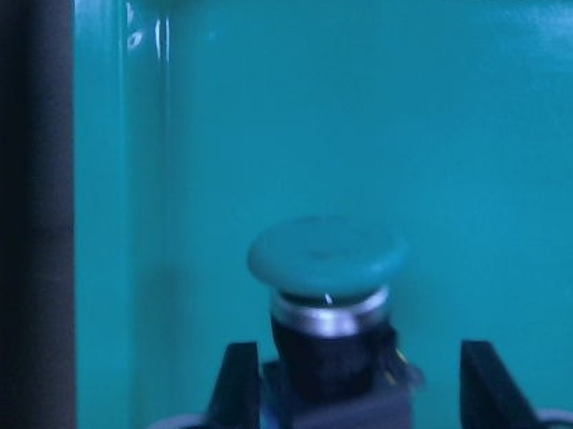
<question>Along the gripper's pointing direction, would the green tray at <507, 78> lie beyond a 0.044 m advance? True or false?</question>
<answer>True</answer>
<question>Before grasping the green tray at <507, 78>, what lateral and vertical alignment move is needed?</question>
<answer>The offset is 0.059 m to the right and 0.077 m up.</answer>
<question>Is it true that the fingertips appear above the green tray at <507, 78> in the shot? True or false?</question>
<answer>False.</answer>
